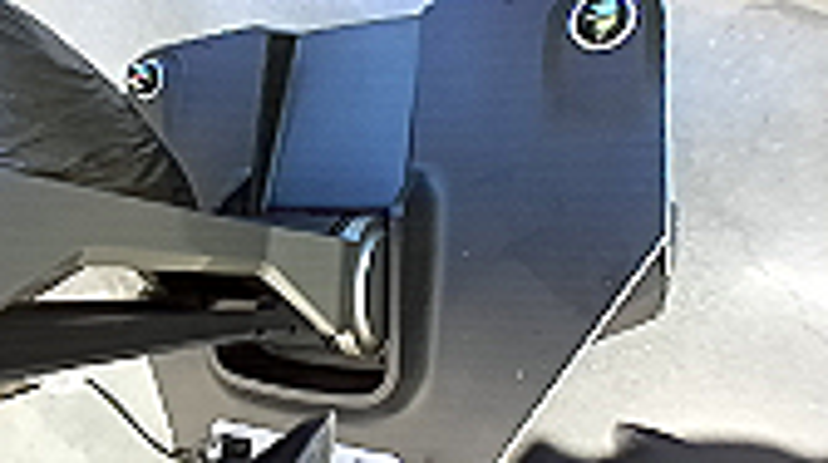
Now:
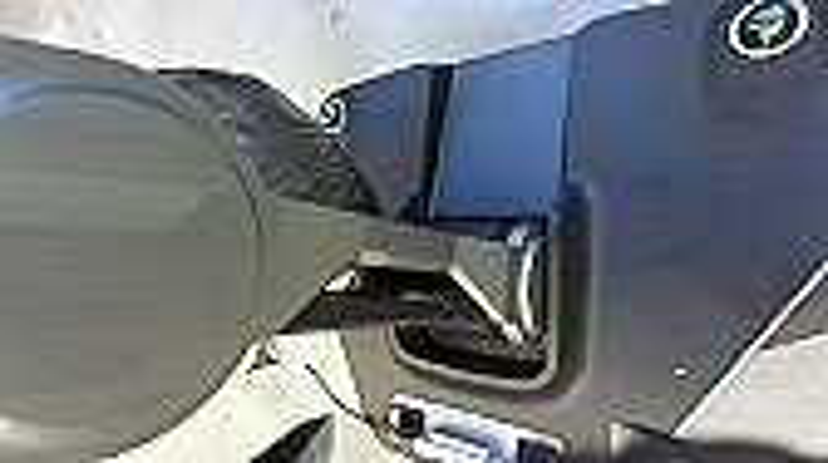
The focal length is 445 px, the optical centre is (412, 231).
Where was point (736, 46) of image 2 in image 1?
[575, 37]
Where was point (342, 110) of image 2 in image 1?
[159, 74]
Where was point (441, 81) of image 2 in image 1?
[281, 53]
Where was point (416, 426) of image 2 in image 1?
[240, 456]
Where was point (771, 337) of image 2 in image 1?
[602, 334]
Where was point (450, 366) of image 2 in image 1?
[285, 386]
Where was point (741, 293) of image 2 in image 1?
[577, 290]
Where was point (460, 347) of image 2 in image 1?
[294, 360]
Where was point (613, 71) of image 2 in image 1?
[460, 53]
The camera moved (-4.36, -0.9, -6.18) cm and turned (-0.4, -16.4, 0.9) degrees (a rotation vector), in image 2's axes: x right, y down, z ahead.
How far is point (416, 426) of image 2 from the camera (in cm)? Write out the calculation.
In image 1: (240, 456)
Lens distortion: small
With the camera's turn undone = (240, 456) rotated by (0.4, 16.4, -0.9) degrees = (379, 440)
Parallax in x = 379 − 416 = -37 px
Pixels from centre = 379 − 412 = -33 px
Depth = (focal length × move right − pixels from centre × move ahead) ÷ parallax = (445 × (-4.36) − (-33) × (-6.18)) ÷ (-37) = (-1940.2 − 203.94) ÷ (-37) = -2144.14 ÷ (-37) = 57.9 cm
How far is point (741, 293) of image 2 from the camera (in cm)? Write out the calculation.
In image 1: (577, 290)
Lens distortion: small
With the camera's turn undone = (577, 290) rotated by (0.4, 16.4, -0.9) degrees = (745, 292)
Parallax in x = 745 − 741 = 4 px, too small to triangulate
Estimated depth ≈ 37.7 cm
